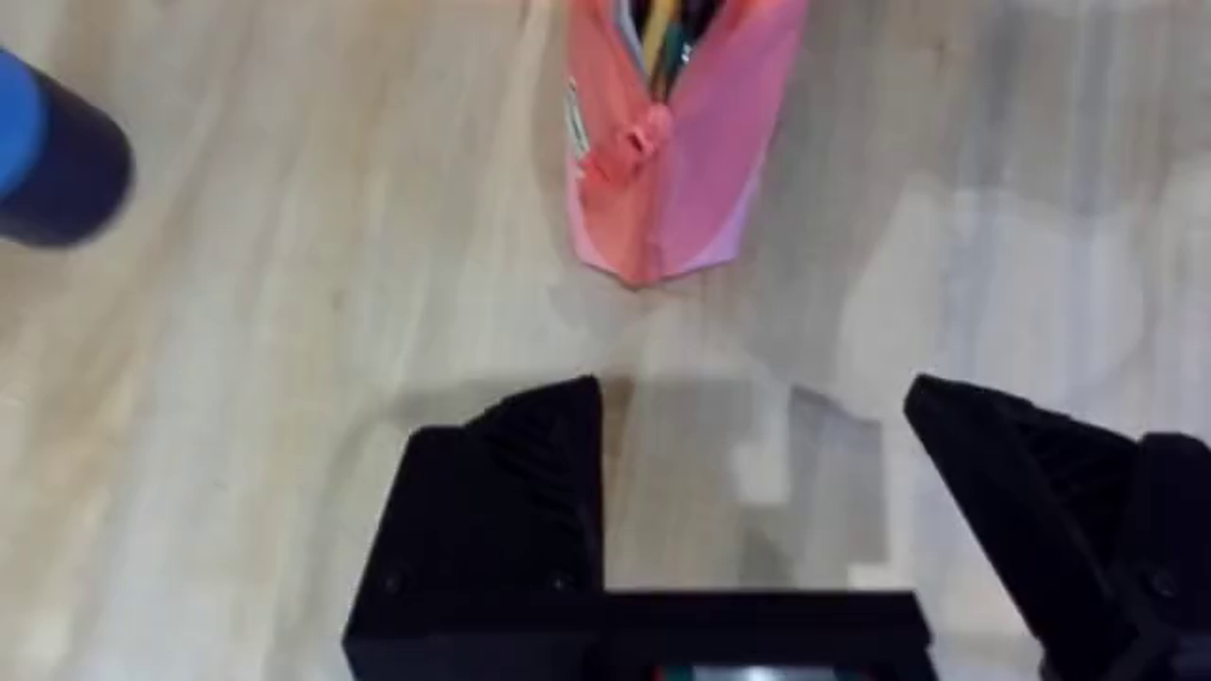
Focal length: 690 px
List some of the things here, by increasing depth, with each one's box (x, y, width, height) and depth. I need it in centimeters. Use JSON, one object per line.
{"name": "pink pencil case", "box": [566, 0, 244, 286], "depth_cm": 25.7}
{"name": "blue and black cylinder", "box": [0, 49, 134, 199], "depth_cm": 30.1}

